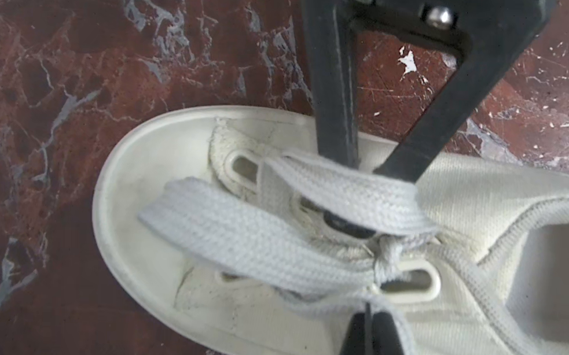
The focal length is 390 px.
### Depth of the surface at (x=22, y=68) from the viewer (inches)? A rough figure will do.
It's 10 in away.

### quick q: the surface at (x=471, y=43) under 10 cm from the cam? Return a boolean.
True

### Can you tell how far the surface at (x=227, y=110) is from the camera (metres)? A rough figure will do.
Roughly 0.18 m.

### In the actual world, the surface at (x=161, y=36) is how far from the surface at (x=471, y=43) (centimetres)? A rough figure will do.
Somewhere around 19 cm.

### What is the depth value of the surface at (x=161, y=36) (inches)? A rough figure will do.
Somewhere near 9 in.

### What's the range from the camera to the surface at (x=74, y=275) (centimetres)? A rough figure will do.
Looks like 23 cm.

